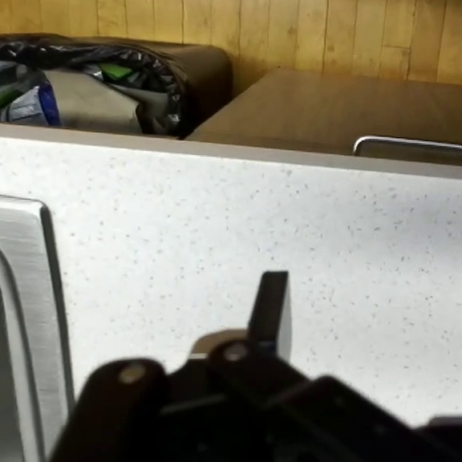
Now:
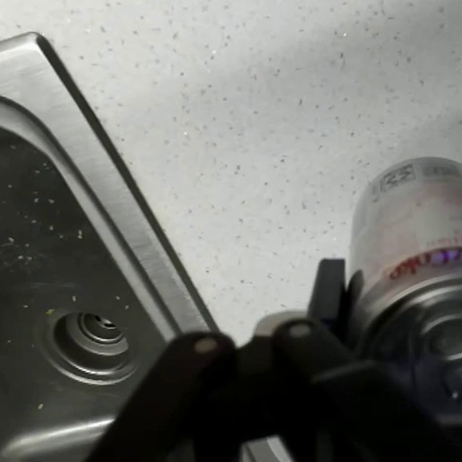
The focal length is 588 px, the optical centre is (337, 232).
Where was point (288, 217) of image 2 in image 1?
hidden
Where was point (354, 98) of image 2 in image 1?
hidden
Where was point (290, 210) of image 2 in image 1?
hidden
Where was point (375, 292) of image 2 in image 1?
moved
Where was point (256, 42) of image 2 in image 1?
[222, 280]
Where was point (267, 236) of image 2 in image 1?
hidden
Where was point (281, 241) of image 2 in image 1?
hidden
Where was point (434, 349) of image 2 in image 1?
moved
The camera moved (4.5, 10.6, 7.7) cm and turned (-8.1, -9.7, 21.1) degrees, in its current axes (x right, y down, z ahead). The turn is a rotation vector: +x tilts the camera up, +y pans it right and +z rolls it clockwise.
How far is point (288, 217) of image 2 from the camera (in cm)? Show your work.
Match in image 1: hidden, so can't triangulate
Estimated depth: about 41.9 cm
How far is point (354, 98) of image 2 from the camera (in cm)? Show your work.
Match in image 1: hidden, so can't triangulate
Estimated depth: about 37.2 cm
